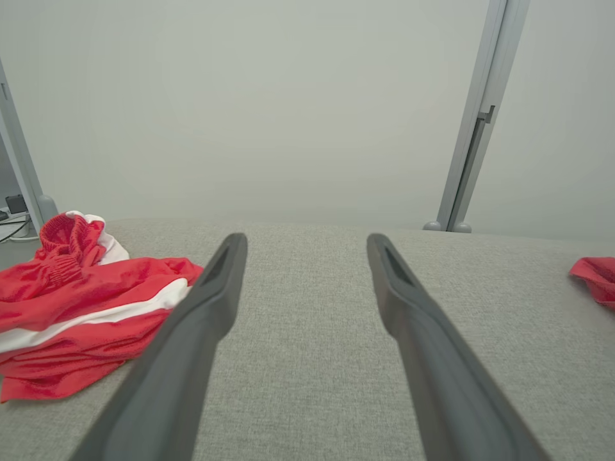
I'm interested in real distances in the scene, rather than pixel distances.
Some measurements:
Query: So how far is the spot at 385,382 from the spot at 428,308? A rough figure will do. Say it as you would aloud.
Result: Seventeen centimetres
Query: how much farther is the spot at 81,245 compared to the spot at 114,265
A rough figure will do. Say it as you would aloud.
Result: Five centimetres
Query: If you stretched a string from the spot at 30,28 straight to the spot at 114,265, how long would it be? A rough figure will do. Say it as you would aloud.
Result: Sixty-seven centimetres
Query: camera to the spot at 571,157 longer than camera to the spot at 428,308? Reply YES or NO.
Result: YES
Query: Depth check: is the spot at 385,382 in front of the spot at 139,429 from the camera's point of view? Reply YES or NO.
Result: NO
